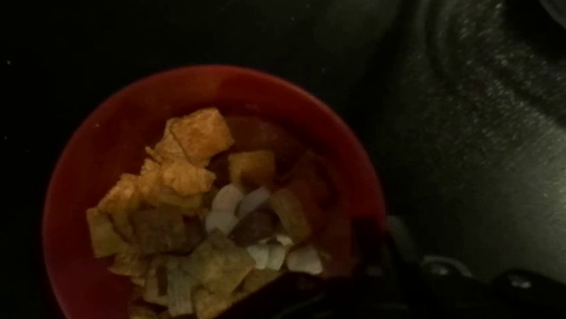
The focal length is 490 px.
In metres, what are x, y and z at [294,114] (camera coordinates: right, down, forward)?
(0.004, -0.016, 0.185)

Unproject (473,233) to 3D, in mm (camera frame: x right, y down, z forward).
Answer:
(82, 32, 209)

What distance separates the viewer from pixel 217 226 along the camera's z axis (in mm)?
188

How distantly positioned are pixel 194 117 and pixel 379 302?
11.3 centimetres

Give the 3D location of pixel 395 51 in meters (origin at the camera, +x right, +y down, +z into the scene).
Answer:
(0.044, -0.043, 0.198)

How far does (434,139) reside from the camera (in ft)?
0.67

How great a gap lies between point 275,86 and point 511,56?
0.313 feet

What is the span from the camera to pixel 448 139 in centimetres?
20.3

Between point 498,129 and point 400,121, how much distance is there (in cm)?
4.0

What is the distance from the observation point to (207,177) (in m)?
0.19

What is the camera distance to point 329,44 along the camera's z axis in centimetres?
20.0

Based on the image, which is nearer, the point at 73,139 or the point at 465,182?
the point at 73,139

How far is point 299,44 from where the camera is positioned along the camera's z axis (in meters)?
0.20

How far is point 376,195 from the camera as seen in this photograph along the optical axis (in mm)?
169

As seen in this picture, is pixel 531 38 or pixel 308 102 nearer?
pixel 308 102

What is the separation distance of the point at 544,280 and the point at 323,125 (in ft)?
0.29

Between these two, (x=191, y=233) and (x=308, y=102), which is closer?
(x=308, y=102)

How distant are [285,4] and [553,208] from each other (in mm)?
139

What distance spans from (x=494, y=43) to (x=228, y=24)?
0.344ft

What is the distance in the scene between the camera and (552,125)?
0.20m

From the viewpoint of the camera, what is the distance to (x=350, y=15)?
19.7 centimetres
